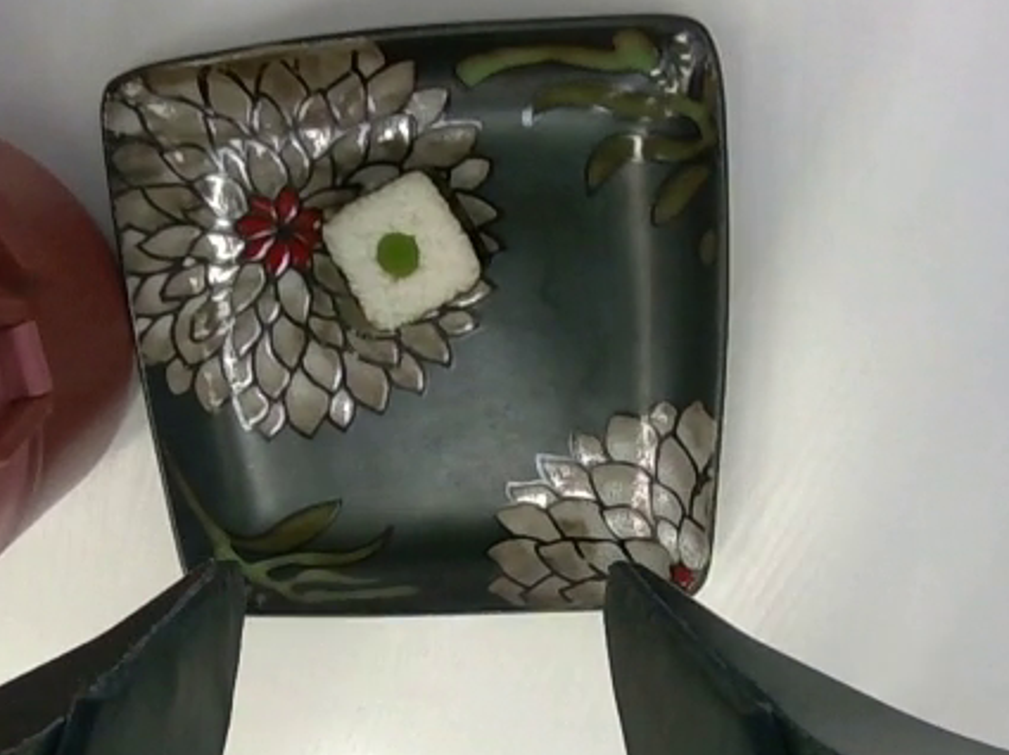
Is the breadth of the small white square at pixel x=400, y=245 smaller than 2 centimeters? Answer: no
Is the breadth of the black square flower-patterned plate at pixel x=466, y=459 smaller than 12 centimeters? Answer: no
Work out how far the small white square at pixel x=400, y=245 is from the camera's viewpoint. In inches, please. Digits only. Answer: 11.4
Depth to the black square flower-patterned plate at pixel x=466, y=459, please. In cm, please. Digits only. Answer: 33.4
